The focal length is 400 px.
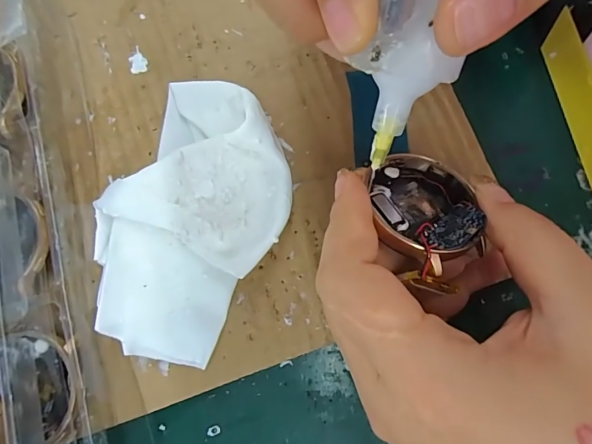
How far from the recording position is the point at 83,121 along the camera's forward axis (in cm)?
18.4

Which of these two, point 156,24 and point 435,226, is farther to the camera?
point 156,24

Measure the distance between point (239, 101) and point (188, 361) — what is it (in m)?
0.110

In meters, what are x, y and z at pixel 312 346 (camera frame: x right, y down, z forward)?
(0.007, 0.050, 0.162)

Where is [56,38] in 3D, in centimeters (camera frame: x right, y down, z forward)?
(-11.4, -8.8, 19.1)

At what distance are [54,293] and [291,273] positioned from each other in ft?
0.315

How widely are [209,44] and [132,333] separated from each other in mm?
133

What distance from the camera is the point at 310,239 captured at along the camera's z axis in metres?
0.170

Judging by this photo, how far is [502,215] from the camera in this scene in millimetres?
134

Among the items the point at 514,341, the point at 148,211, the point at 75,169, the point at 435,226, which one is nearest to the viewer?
the point at 514,341

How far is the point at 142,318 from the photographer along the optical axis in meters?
0.156

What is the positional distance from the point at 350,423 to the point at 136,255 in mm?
110

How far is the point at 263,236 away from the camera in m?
0.160

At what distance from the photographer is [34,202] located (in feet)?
0.539

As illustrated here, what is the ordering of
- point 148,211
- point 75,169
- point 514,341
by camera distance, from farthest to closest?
point 75,169, point 148,211, point 514,341

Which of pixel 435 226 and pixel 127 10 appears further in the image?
pixel 127 10

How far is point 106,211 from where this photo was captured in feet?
0.514

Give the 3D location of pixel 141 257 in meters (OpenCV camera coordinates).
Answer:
(-0.061, 0.014, 0.160)

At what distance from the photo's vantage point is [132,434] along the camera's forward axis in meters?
0.164

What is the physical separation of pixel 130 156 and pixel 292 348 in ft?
0.359

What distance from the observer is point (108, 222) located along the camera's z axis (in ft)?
0.521

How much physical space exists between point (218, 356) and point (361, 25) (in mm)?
128

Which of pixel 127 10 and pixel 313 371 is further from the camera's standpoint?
pixel 127 10
